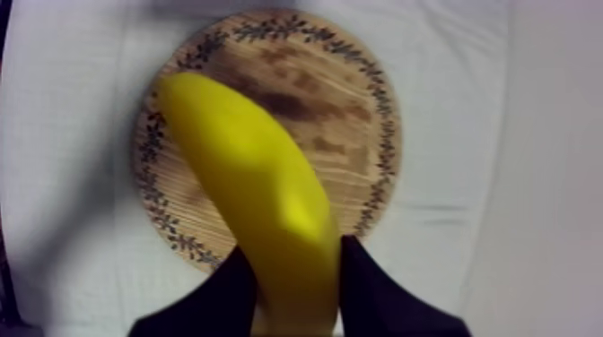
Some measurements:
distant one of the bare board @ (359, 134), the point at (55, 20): the bare board @ (359, 134)
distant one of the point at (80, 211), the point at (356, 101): the point at (356, 101)
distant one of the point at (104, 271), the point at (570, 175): the point at (570, 175)
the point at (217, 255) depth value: 36.0 cm
